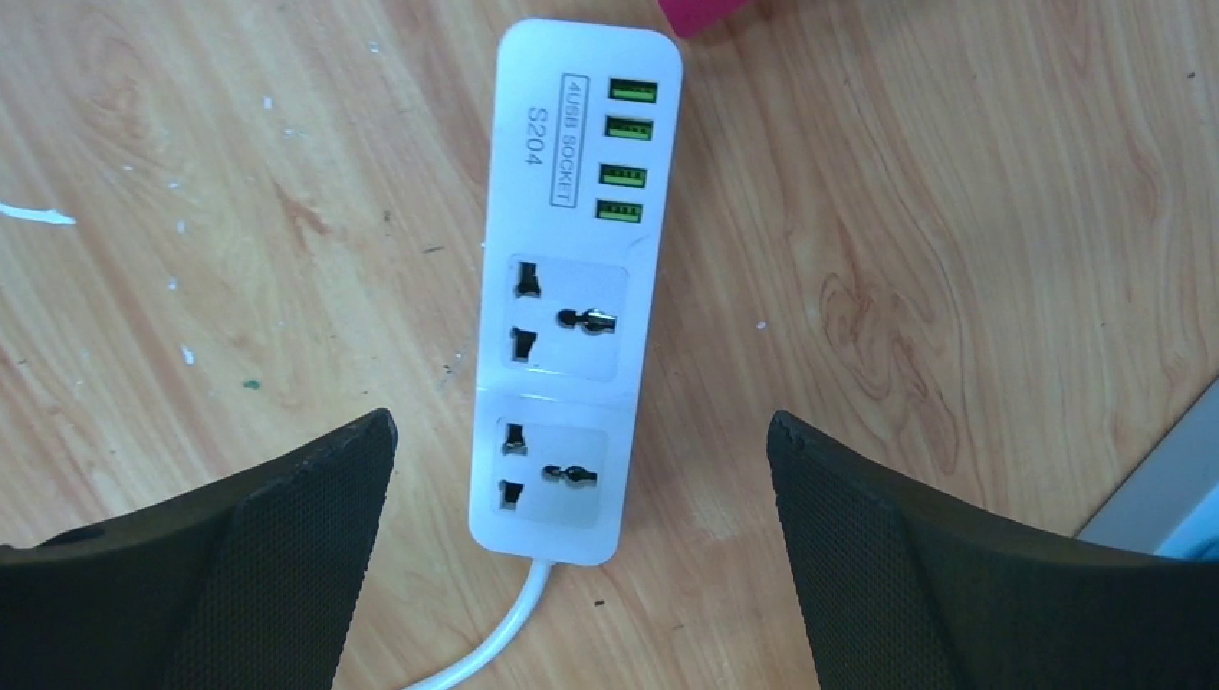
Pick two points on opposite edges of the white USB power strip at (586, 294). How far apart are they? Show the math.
Physical size ≈ 4.8 cm
Opposite edges: (483, 283), (651, 301)
Size in pixels = √((651 - 483)² + (301 - 283)²) = 169 px
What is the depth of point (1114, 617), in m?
0.049
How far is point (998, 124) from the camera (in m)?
0.182
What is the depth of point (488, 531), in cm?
19.9
